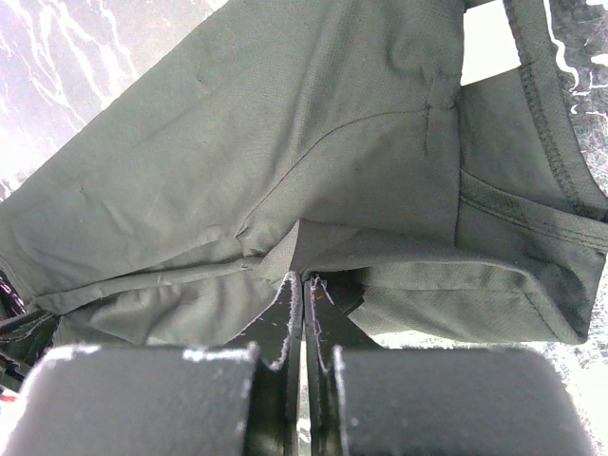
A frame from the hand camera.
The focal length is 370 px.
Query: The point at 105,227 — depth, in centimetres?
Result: 35.1 centimetres
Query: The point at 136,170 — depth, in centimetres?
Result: 30.1 centimetres
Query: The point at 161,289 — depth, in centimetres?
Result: 35.3 centimetres
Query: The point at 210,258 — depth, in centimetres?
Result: 30.9 centimetres
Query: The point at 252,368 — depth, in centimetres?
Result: 3.5 centimetres
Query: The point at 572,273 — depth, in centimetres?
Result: 19.0 centimetres
